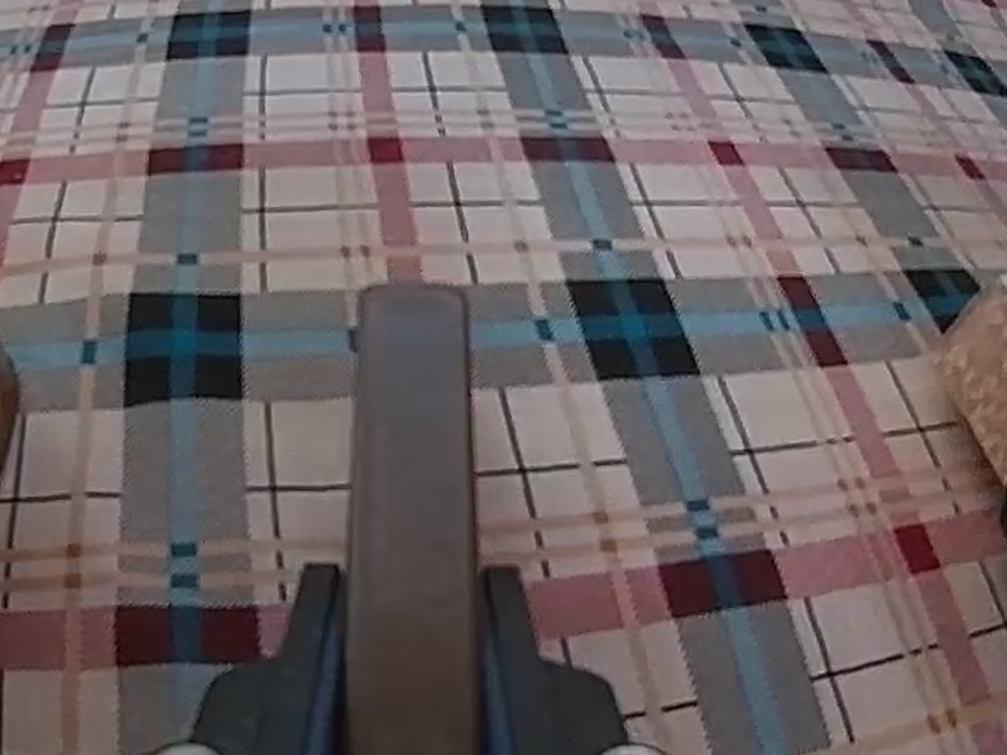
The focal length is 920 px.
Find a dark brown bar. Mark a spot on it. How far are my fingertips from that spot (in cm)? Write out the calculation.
Where the fingertips would meet: at (407, 605), depth ≈ 13.1 cm
Dark brown bar: at (414, 716), depth ≈ 9.8 cm
Forward = object depth - fingertip depth = 9.8 - 13.1 = -3.3 cm
Right of the fingertips ≈ 0.1 cm
Down from the fingertips ≈ 0.5 cm
Distance = √(forward² + right² + down²) = √((-3.3)² + 0.1² + 0.5²) = 3.3 cm
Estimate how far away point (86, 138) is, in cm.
19.4
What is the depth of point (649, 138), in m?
0.210
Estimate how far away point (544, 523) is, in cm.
14.2
